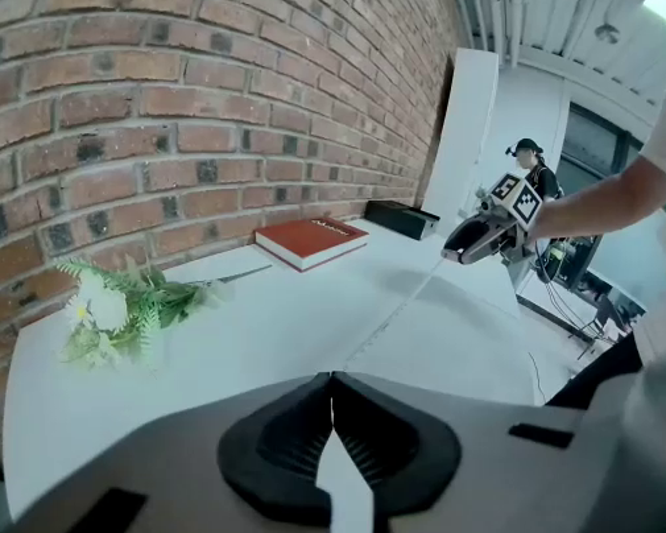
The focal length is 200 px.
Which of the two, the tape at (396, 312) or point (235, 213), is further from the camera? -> Point (235, 213) is farther.
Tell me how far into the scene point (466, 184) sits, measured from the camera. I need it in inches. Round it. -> Estimated at 43 in.
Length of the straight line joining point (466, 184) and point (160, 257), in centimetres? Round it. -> roughly 149 cm
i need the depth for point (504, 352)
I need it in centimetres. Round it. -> Depth: 27 cm.
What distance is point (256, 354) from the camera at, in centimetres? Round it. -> Roughly 21 cm.
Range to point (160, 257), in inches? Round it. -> 12 in, roughly.
